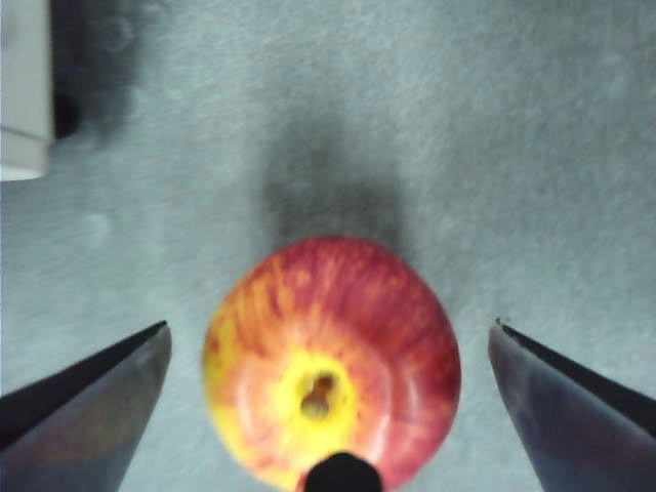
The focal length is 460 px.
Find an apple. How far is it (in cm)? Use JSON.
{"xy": [333, 359], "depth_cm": 11.4}
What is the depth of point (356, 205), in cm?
17.9
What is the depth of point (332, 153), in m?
0.180
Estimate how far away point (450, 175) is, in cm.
17.4
